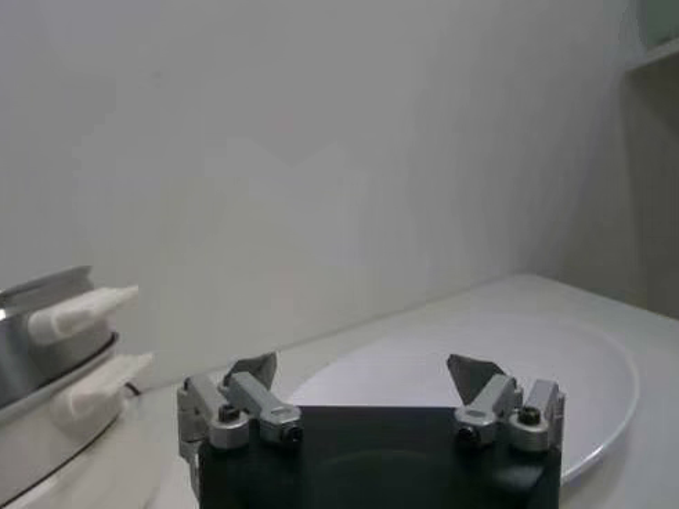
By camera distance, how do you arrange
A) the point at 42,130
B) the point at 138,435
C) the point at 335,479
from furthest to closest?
the point at 42,130 → the point at 138,435 → the point at 335,479

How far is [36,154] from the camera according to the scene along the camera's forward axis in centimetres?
67.8

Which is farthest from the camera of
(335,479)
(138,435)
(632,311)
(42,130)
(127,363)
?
(42,130)

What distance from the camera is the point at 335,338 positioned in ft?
2.382

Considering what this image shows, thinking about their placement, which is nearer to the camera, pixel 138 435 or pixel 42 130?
pixel 138 435

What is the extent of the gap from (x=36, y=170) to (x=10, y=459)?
1.724ft

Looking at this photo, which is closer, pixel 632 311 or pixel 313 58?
pixel 632 311

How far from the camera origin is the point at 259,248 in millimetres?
717

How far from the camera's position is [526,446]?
13.9 cm

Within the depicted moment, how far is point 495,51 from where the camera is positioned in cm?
70.8

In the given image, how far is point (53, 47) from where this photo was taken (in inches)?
26.14

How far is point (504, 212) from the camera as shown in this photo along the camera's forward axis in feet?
2.442

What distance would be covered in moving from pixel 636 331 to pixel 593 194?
0.363 meters

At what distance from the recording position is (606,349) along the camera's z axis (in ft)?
1.243

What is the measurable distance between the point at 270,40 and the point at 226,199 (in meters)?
0.248

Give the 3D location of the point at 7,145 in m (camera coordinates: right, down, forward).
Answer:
(-0.496, -0.162, 0.674)

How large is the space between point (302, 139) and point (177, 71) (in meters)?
0.210

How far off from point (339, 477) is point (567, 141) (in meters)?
0.759

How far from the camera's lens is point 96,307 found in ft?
1.105

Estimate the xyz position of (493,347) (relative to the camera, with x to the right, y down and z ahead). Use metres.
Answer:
(0.172, 0.104, 0.504)

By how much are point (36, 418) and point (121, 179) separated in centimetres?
46.2

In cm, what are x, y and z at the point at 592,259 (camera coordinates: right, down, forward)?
(43.4, 0.8, 77.0)

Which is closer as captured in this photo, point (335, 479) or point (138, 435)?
point (335, 479)
